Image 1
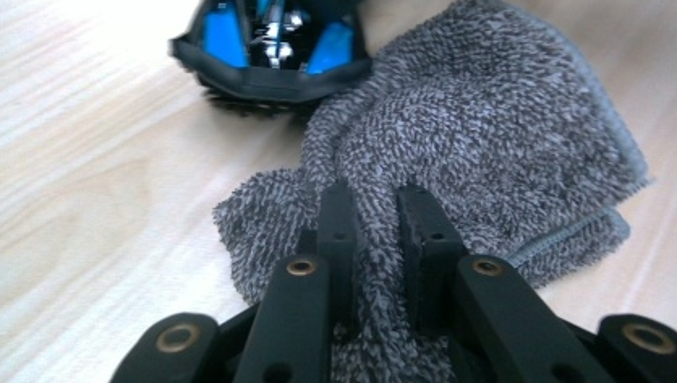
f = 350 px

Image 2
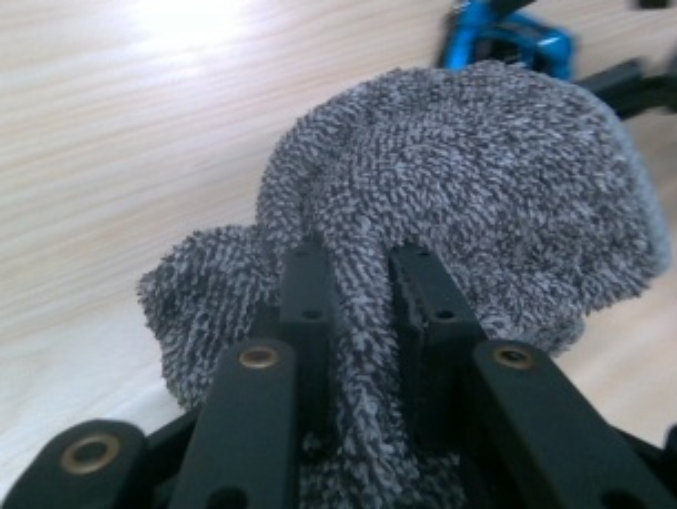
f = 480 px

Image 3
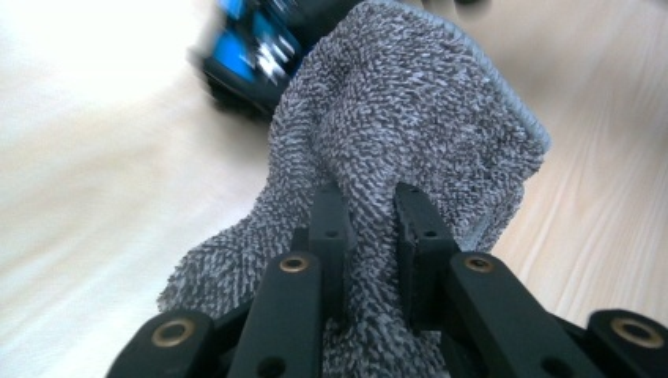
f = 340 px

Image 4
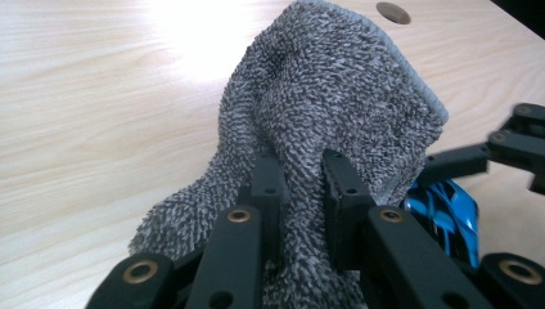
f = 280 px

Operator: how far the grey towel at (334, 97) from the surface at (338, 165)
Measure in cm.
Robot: around 2.5 centimeters
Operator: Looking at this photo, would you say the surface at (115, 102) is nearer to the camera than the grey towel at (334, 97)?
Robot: no
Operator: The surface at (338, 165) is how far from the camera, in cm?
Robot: around 8.4 centimeters
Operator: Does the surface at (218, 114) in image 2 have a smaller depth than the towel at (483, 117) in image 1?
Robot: no
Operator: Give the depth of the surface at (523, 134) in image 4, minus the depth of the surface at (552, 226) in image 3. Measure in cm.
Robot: -2.9 centimeters
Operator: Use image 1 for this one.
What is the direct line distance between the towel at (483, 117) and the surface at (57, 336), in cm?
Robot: around 14.6 centimeters
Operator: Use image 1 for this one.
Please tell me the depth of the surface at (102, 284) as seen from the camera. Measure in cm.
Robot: around 11.6 centimeters
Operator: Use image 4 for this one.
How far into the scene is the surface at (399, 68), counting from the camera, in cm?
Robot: around 10.0 centimeters
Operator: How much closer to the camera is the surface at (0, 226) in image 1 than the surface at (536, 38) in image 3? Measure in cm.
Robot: 16.0 centimeters
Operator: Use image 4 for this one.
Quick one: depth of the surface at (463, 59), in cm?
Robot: around 33.3 centimeters
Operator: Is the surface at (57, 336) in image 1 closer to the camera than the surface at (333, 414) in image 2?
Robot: no
